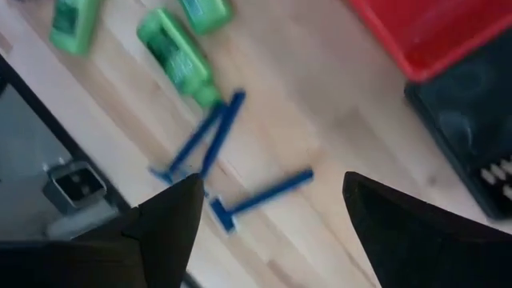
I need the distance between the fingertips and the label near (61, 23).
Answer: Measured from the fingertips, the label near (61, 23) is 11.1 inches away.
